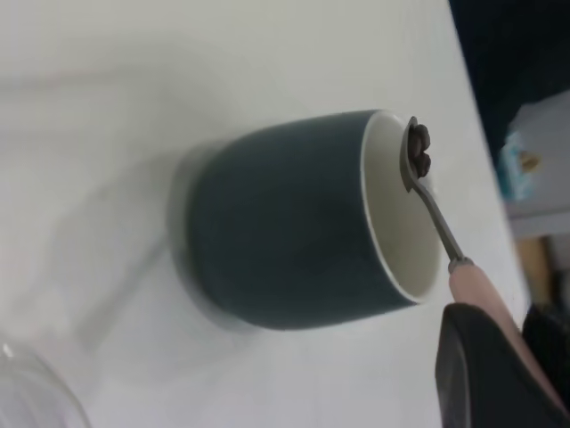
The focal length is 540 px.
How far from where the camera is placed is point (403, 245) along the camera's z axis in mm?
237

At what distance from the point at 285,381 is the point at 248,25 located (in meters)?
0.202

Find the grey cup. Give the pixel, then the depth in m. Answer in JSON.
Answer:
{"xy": [277, 231], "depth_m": 0.205}

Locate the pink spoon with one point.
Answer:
[436,214]

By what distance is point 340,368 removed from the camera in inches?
13.01

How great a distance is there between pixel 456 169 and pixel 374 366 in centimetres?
33.1

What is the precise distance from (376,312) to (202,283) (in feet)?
0.251

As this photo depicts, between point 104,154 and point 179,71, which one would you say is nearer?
point 104,154

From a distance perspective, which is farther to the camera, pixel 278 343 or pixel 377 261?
pixel 278 343

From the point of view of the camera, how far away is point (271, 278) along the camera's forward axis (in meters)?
0.213

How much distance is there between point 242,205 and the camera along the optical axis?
21.2 cm

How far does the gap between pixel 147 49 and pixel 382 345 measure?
0.815ft

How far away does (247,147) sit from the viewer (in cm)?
22.7

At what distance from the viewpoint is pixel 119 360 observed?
0.203 meters

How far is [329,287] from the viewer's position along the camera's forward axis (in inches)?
8.07

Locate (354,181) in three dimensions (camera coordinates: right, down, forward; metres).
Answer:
(0.023, -0.014, 0.192)

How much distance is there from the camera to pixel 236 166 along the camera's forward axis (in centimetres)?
22.2

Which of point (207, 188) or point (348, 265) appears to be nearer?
point (348, 265)

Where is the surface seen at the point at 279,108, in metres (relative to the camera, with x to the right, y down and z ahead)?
(-0.007, -0.068, 0.332)
